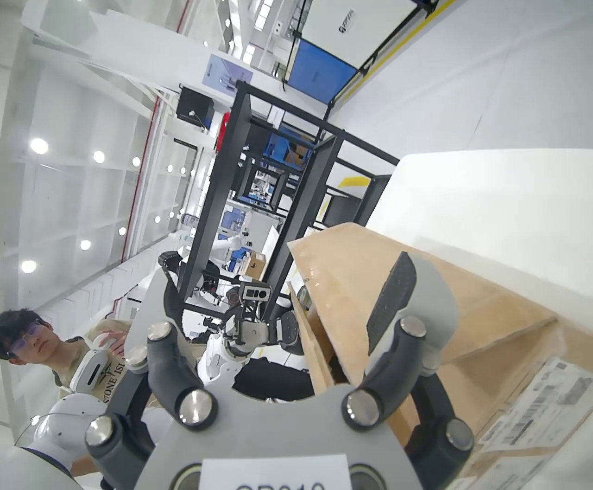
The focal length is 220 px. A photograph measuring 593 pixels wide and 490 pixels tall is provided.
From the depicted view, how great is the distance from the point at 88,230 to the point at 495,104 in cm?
607.0

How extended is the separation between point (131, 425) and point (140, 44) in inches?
183.79

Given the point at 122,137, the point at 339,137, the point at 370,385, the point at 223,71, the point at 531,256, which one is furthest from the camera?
the point at 122,137

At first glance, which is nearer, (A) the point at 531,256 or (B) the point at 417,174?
(A) the point at 531,256

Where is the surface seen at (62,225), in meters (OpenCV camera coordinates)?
(-4.039, -0.328, 3.790)

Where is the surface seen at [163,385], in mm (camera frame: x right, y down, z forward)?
(-36, 41, 63)

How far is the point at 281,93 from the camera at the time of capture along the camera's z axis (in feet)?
10.468

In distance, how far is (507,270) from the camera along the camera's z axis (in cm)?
27.4

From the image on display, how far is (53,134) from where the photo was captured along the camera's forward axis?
10.258 ft

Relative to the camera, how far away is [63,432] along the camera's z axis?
37.2 cm

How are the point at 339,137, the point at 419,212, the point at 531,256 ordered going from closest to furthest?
the point at 531,256
the point at 419,212
the point at 339,137

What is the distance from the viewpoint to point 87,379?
784 mm

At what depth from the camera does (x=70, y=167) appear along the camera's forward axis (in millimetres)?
3585

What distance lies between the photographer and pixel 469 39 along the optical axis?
1268mm

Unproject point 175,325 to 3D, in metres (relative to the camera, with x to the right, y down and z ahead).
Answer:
(-0.042, 0.030, 0.081)

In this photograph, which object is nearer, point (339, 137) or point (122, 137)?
point (339, 137)

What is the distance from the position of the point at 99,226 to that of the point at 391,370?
6076 millimetres

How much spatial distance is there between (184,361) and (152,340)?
0.044 ft

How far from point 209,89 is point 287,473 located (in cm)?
416.4

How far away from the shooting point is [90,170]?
13.023 feet

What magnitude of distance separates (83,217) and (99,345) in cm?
469.3

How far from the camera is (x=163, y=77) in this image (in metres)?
3.219

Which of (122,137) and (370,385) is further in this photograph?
(122,137)
